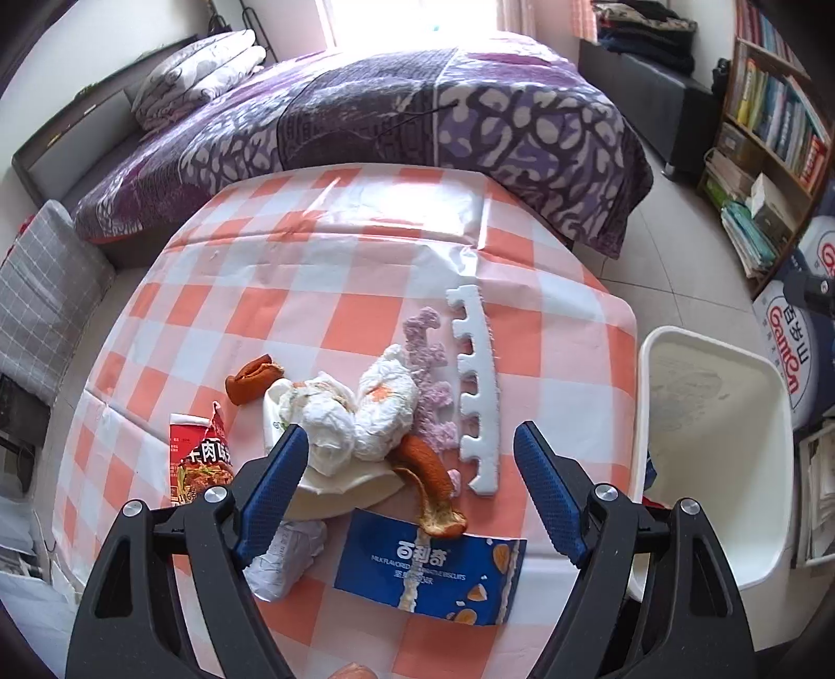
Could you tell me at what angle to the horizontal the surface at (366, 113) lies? around 54 deg
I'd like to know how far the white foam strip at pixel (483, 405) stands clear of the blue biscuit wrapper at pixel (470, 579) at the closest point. around 0.026 m
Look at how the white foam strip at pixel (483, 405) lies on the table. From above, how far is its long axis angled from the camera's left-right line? around 88 deg
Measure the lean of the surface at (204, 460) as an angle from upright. around 49 deg
